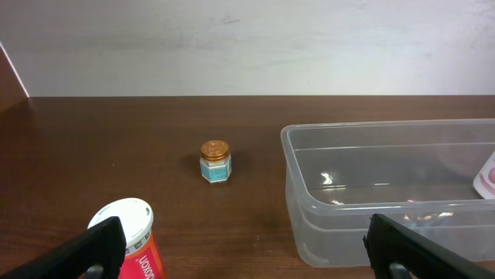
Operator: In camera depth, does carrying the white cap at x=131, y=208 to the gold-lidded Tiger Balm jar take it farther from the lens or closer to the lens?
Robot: farther
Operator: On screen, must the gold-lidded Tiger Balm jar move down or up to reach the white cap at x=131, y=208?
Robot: down
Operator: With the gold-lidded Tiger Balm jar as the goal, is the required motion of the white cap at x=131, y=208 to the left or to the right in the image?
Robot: right
